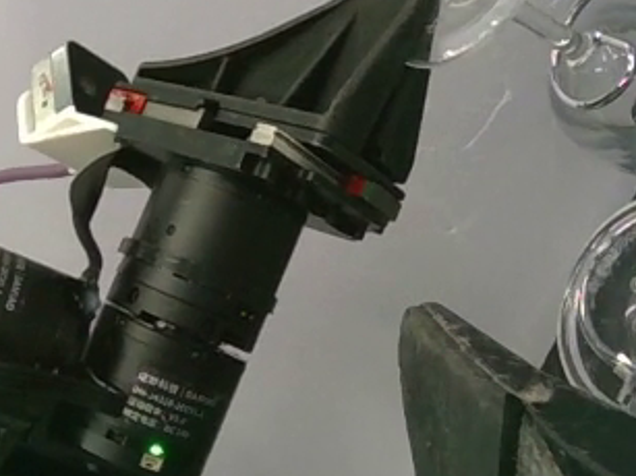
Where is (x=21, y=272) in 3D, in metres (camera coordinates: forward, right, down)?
(0.287, -0.097, 0.011)

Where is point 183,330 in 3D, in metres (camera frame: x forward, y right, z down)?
(0.304, -0.046, 0.031)

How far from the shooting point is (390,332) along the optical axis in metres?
0.765

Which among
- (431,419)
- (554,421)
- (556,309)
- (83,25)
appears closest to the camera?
(554,421)

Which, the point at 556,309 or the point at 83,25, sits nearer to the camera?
the point at 83,25

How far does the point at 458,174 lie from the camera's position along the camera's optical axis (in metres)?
0.742

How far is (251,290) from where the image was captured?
0.311 meters

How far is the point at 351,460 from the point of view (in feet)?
2.636

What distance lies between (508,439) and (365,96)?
0.212 meters

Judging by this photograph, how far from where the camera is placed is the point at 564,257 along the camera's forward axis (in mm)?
797

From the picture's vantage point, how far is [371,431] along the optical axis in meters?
0.800

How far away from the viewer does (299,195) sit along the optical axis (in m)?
0.296

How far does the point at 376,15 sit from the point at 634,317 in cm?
12.8

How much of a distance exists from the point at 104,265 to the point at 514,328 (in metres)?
0.368

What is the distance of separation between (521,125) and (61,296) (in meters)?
0.522

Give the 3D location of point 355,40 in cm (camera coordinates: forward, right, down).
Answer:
(30.9, 1.2, -6.8)

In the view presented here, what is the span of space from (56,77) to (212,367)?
137 mm

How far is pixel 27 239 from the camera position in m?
0.659

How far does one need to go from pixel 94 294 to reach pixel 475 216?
49.6 centimetres

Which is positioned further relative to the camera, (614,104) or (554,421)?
(614,104)

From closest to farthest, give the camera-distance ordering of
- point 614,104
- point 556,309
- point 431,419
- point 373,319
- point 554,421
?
point 554,421 < point 431,419 < point 614,104 < point 373,319 < point 556,309

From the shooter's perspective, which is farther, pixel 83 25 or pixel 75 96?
pixel 83 25

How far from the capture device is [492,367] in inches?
4.30
